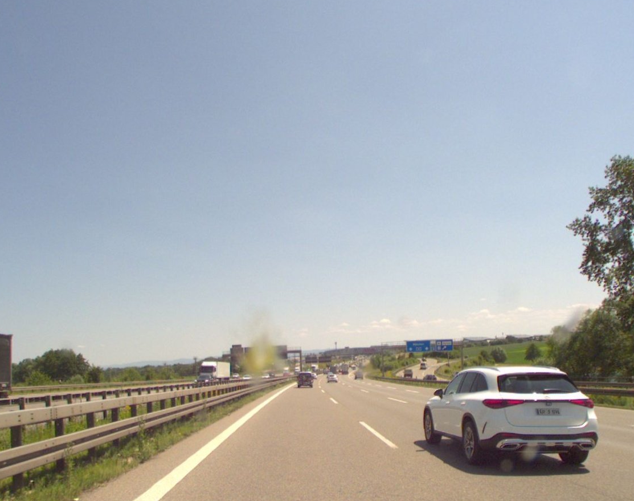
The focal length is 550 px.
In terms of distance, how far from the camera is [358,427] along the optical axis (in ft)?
50.7

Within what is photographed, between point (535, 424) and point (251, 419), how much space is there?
12.9m

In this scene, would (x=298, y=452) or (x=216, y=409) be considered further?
(x=216, y=409)

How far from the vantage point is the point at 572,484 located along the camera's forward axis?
23.8 feet

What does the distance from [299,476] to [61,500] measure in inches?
134

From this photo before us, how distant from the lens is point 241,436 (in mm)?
13252

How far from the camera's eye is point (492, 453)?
7927 millimetres

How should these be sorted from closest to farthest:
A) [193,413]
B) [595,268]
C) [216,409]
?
[193,413] < [216,409] < [595,268]

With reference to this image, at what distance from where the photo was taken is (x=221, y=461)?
9276 mm

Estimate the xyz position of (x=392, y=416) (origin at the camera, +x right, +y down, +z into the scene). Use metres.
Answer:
(2.72, 5.88, 19.18)

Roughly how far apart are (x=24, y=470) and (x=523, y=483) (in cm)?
651

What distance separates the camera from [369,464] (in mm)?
8856

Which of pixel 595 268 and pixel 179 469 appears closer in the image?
pixel 179 469

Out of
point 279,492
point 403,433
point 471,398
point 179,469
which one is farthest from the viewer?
point 403,433

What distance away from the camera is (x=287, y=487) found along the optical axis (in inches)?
276

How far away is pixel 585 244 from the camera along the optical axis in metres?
74.2

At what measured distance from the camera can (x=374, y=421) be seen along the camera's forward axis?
57.8ft

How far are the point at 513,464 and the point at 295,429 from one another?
8.64 m

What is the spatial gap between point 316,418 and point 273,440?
6.68m

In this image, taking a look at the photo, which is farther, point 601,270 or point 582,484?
point 601,270

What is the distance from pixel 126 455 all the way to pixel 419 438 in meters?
6.79

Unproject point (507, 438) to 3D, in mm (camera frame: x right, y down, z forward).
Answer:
(2614, 2536, 7375)

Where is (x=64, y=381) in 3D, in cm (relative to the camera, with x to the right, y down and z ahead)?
(-3288, 1657, 6812)
